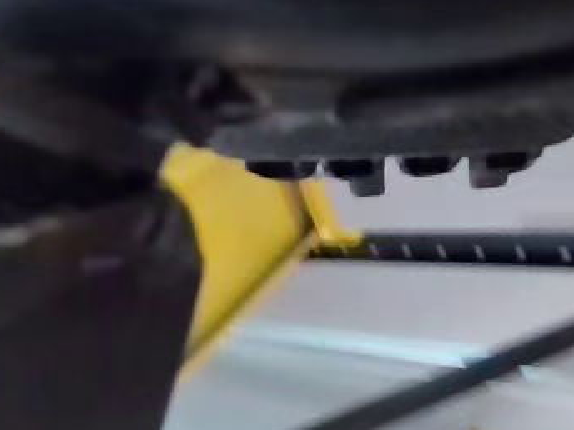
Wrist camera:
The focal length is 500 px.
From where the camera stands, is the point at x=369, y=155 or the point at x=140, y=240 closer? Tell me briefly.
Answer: Looks like the point at x=140, y=240.
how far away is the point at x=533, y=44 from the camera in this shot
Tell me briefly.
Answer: Roughly 2.0 inches.
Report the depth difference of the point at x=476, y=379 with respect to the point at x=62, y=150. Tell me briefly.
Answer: 15.7 inches behind.
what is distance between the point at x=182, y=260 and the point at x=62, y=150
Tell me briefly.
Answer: About 0.7 inches, straight-line.
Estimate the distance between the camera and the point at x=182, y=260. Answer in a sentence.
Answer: I'd say 2.4 inches.
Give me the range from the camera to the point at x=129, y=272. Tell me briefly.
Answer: 2.2 inches or so.
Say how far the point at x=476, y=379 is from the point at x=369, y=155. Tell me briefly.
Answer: Straight line: 17.6 inches.
